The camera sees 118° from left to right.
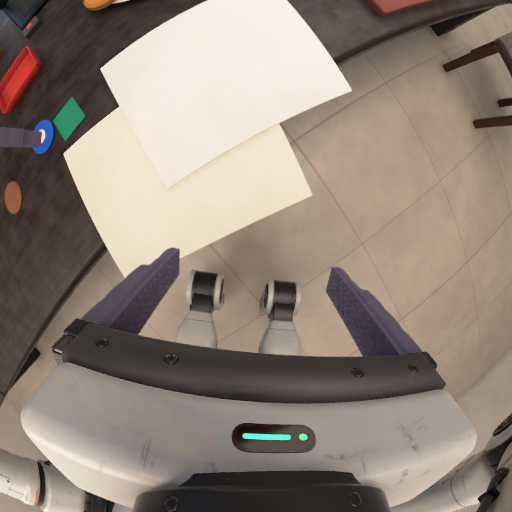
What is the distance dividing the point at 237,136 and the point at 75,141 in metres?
0.285

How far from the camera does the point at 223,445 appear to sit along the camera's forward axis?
4.2 centimetres

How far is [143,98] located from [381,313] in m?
0.402

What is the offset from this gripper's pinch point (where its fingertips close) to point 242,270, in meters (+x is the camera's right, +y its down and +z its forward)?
(-0.065, 0.058, 0.998)

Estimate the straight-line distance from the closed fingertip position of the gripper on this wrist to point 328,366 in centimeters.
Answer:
14.0

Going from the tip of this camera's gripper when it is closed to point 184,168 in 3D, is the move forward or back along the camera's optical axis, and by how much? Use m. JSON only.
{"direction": "forward", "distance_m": 0.127}

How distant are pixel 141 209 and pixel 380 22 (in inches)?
20.63

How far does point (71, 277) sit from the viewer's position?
0.394 meters

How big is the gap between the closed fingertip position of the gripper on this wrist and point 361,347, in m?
0.107

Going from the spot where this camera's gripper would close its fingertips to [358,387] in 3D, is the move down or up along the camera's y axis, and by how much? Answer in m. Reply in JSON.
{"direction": "down", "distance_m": 0.027}

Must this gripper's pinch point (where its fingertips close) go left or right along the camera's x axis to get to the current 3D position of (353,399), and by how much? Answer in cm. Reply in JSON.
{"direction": "right", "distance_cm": 2.9}

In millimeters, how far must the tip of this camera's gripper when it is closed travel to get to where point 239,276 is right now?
1015

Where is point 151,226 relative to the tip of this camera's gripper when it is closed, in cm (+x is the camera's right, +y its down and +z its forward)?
(-16.3, -5.9, 15.6)

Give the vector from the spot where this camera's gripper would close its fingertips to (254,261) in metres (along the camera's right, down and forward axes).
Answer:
(-0.007, 0.014, 0.985)

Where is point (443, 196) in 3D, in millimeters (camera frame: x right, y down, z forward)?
(1046, -332, 1087)

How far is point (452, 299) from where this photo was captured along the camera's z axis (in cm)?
129.4

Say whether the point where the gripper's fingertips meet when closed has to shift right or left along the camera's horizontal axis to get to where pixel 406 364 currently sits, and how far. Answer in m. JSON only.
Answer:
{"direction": "right", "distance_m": 0.055}

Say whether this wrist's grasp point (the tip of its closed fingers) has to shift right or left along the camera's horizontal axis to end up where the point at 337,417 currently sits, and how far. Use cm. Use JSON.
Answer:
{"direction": "right", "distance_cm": 2.1}

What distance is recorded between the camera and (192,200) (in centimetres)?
35.3

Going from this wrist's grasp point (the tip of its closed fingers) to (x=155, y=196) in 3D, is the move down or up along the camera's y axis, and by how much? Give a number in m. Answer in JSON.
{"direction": "up", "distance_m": 0.103}
